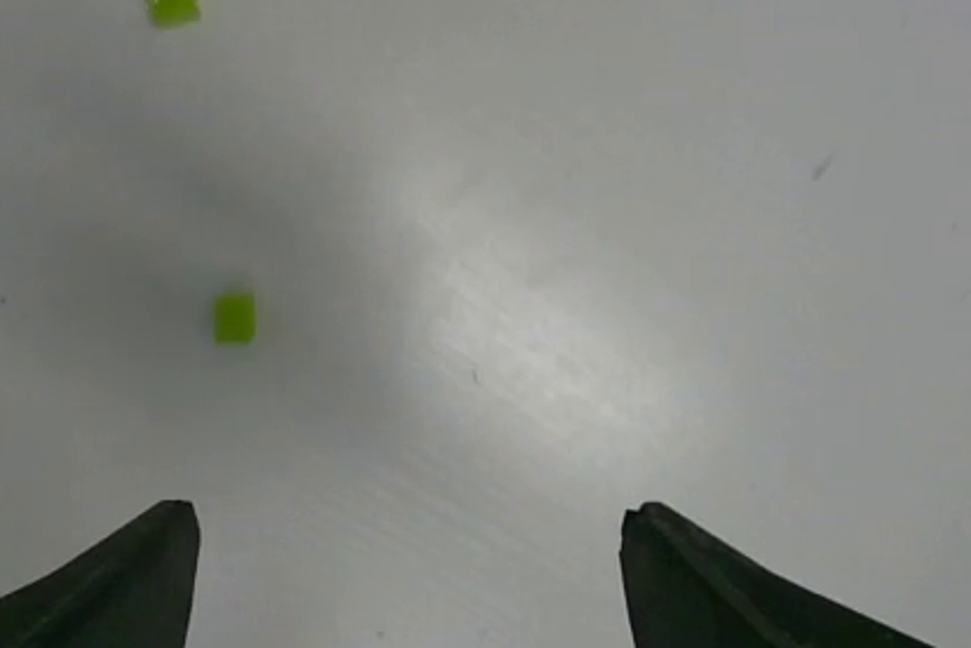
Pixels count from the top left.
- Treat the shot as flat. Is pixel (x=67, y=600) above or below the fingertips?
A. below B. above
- A
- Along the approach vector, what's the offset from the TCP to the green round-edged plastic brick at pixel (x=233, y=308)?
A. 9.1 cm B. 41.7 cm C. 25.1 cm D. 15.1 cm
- D
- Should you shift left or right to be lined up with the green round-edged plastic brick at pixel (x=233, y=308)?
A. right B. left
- B
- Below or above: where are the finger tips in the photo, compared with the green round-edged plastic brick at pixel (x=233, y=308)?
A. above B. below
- B
